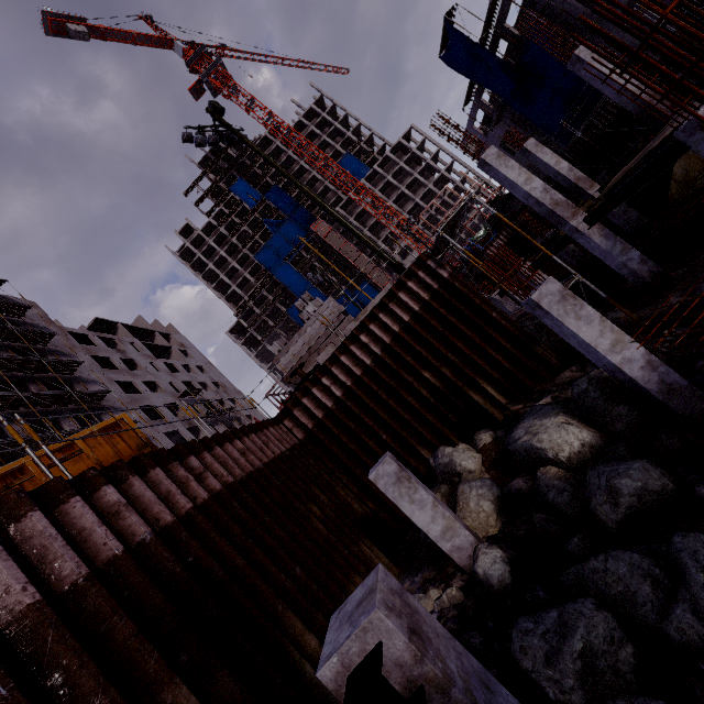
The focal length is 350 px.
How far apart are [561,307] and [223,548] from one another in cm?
758

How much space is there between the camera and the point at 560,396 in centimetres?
996

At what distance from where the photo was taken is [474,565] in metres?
6.42

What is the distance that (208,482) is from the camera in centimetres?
658

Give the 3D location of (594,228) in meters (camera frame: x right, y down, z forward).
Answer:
(8.30, -4.23, 12.04)

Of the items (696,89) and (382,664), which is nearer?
(382,664)

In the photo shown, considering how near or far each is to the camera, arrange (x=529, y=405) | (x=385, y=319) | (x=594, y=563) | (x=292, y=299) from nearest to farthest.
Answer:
(x=594, y=563), (x=529, y=405), (x=385, y=319), (x=292, y=299)

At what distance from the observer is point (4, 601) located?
3.09 m

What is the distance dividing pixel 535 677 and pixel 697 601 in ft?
6.75

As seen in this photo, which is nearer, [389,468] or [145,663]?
[145,663]

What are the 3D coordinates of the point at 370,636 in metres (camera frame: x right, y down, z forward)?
(0.12, 1.88, 2.32)

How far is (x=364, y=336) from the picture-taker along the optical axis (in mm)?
12312

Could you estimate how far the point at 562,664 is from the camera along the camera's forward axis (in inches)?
162

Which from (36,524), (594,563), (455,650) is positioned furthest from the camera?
(594,563)

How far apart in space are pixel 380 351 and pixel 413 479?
5.56 meters

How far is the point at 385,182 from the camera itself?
75.6 meters

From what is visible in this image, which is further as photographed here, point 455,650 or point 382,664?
point 455,650

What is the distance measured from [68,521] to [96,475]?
29.9 inches

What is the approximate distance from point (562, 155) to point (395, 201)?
52212mm

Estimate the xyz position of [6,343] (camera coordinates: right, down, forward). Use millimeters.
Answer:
(-29515, -704, 30031)

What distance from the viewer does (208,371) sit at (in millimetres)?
60375

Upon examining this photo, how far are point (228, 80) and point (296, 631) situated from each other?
9330 centimetres

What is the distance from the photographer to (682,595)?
162 inches
